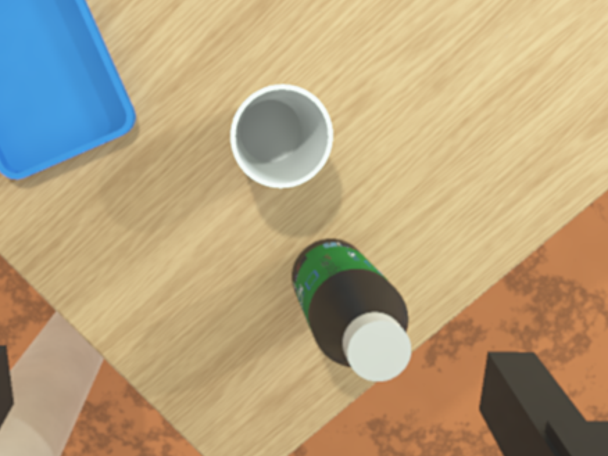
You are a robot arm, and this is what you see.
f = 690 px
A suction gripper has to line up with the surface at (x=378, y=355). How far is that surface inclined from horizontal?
0°.
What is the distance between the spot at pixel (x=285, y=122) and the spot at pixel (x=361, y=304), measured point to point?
15.0 cm.
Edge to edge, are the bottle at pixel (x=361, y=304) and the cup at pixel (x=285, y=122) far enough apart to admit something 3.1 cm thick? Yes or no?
Yes.
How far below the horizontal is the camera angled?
78°.
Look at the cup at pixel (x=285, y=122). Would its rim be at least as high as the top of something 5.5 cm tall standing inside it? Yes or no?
Yes.
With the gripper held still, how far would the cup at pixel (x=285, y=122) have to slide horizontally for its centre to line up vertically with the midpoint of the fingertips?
5.0 cm.
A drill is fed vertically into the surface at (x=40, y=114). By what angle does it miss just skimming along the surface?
90°.
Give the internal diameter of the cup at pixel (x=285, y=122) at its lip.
5.0 cm.
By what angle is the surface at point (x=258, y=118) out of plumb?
90°.
